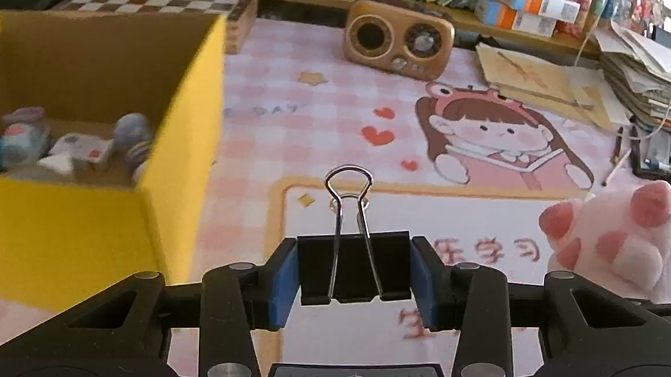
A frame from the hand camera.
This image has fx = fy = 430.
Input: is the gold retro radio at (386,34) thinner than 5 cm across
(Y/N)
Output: N.
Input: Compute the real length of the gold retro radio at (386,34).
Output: 13.6 cm.
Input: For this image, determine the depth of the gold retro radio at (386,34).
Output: 53.4 cm.
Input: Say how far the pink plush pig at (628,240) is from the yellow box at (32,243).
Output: 28.9 cm.
